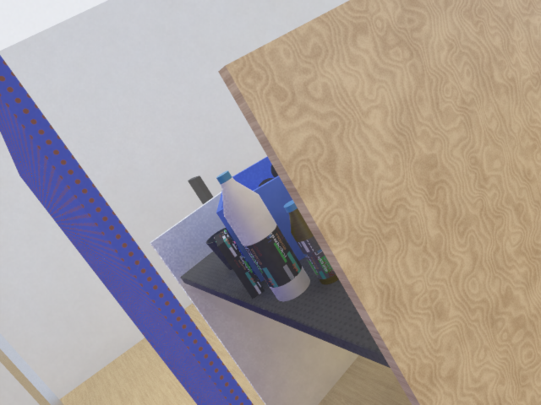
> The box at pixel (x=238, y=263) from the bottle at pixel (x=309, y=245), distance (cm)? Format: JSON
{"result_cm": 21.4}
> The surface at (x=274, y=213) from the surface at (x=302, y=255), distance (cm)? Format: JSON
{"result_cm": 13.5}
> The surface at (x=302, y=197) from the surface at (x=255, y=293), distance (cm)? Format: JSON
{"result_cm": 54.4}
> The surface at (x=510, y=273) from the surface at (x=291, y=251), distance (cm)? Format: JSON
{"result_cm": 41.6}
